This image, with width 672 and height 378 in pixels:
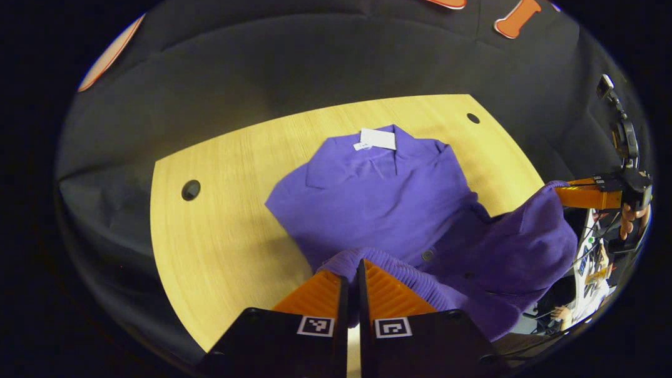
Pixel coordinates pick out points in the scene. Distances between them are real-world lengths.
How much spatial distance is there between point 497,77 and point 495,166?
41.0 cm

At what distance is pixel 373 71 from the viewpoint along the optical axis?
38.5cm

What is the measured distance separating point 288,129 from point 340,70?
21.8 centimetres

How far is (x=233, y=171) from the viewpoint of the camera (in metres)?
0.43

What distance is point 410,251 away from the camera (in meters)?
0.34

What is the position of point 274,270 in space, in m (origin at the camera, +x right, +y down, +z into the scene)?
(-0.115, 0.169, 0.331)

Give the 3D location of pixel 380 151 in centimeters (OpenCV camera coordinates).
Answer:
(10.6, -10.1, 46.0)

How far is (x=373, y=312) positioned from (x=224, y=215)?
0.39 metres

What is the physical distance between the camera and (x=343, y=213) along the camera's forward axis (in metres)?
0.38

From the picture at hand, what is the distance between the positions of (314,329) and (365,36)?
445 millimetres

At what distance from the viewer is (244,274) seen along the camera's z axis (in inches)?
12.68

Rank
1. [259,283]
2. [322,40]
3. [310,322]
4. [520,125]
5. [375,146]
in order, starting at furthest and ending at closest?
[520,125]
[375,146]
[259,283]
[322,40]
[310,322]

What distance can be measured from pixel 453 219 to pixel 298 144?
1.335 ft

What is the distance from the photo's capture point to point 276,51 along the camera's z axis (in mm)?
259

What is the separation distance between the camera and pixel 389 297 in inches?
3.70

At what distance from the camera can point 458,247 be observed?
0.34 meters

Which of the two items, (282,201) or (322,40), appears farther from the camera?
(282,201)

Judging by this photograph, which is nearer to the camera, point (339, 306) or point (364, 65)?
point (339, 306)

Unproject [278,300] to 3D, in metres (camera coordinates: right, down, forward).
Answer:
(-0.109, 0.228, 0.303)

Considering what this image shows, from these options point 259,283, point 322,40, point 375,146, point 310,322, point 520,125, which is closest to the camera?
point 310,322

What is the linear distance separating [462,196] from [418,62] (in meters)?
0.39

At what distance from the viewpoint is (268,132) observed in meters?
0.48

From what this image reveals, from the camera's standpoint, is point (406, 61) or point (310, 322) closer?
point (310, 322)
